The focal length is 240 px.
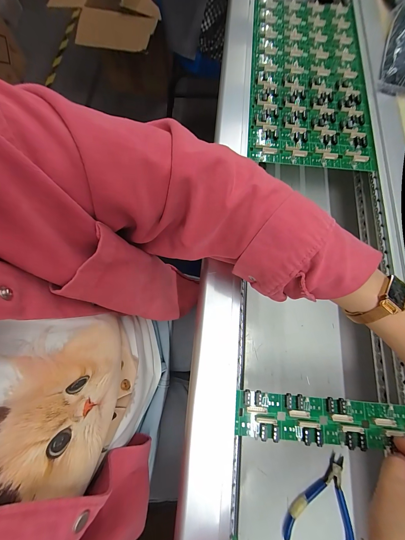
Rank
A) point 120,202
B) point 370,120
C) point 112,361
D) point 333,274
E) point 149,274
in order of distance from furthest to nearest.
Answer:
point 370,120 > point 149,274 > point 112,361 > point 333,274 > point 120,202

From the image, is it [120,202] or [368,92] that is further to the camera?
[368,92]

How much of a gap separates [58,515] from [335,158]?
0.472 meters

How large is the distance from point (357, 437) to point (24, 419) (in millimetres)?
295

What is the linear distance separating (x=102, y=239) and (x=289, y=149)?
0.306 m

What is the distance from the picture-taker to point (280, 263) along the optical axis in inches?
7.51

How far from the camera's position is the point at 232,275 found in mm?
281

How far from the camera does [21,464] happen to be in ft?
0.544

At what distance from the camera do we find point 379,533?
0.167 meters

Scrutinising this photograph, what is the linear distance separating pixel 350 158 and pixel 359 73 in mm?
179

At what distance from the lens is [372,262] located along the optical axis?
0.193m

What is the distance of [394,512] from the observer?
170mm

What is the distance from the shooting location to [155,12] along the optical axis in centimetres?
103.3

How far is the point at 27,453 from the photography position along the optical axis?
0.555 ft

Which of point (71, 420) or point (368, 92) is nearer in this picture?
point (71, 420)

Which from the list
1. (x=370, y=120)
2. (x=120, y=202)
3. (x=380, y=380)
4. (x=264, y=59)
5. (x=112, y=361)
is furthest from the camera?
(x=264, y=59)

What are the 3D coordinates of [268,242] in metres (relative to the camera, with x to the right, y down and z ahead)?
(0.054, -0.023, 0.190)

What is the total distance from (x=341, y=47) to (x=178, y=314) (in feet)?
1.769

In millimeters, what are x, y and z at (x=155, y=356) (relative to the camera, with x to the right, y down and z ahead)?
(-73, 135, 366)

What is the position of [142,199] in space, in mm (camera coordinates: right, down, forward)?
(-42, -49, 166)

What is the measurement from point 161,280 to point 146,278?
7.9 cm

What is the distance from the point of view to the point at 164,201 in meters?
0.180

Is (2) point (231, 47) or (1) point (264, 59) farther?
(2) point (231, 47)
